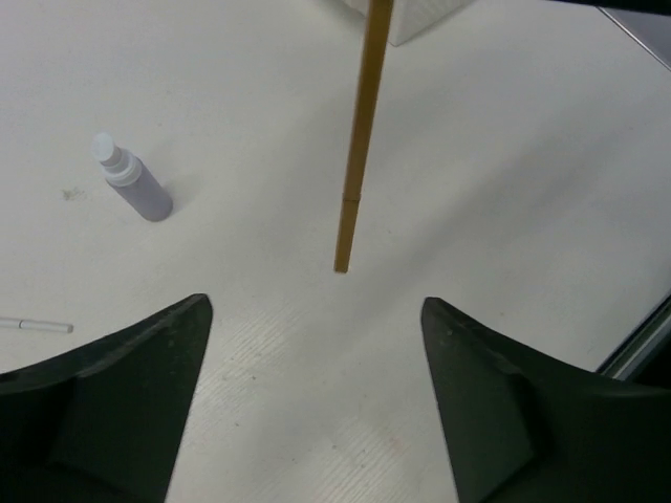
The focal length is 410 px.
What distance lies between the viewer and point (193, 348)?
136 mm

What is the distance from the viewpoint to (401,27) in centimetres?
43.1

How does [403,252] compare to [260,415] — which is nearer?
[260,415]

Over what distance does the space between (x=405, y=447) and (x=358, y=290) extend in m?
0.139

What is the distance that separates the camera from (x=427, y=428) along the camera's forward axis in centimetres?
34.8

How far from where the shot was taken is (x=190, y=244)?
0.378 meters

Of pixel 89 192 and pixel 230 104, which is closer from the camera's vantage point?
pixel 89 192

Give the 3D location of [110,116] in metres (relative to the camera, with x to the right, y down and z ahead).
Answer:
(-0.222, -0.142, 0.408)

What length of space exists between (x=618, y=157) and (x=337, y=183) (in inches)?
12.20

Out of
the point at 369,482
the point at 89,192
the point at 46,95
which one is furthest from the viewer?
the point at 46,95

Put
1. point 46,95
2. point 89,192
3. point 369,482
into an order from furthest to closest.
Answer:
1. point 46,95
2. point 89,192
3. point 369,482

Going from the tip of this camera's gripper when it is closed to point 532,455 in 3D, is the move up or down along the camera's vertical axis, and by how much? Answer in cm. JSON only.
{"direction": "down", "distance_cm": 1.7}

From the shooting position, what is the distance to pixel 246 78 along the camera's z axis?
1.418ft

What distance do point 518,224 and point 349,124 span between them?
0.199 meters

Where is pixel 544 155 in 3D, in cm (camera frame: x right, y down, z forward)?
(22.7, -11.0, 43.3)

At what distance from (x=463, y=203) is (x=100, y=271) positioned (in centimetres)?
34.9

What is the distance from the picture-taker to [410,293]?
14.95 inches

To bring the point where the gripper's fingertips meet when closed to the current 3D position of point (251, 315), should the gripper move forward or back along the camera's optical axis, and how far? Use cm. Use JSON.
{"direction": "forward", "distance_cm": 21.4}

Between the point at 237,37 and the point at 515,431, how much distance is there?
0.481 meters

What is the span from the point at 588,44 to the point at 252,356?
521mm

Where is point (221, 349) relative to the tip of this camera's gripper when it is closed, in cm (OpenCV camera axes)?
(-9.0, 6.2, 20.4)

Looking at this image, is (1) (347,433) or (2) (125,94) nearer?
(1) (347,433)

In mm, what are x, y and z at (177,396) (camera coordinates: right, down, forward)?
(-46, 41, 121)

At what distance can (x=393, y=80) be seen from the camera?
1.460 ft

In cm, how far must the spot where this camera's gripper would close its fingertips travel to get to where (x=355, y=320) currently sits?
22.5

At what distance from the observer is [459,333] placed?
0.109 m

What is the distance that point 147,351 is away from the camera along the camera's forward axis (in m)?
0.101
